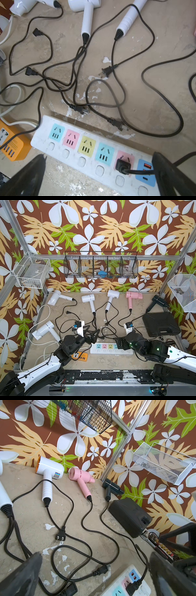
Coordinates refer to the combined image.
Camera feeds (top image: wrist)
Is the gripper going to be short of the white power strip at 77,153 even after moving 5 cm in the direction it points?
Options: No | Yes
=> Yes
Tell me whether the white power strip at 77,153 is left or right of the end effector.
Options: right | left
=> left
